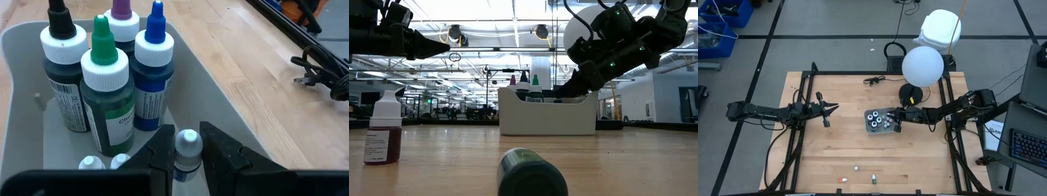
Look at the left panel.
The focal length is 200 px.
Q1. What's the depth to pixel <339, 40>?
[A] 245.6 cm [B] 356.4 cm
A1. A

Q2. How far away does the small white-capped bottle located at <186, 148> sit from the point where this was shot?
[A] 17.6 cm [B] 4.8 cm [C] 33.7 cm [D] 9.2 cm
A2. D

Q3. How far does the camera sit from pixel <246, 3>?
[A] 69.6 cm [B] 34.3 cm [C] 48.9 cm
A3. C

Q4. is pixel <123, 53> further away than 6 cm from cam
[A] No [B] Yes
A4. B

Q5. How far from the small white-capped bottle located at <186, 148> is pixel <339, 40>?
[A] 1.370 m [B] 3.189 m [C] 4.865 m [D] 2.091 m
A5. B

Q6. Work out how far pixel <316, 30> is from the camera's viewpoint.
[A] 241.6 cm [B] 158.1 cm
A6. A

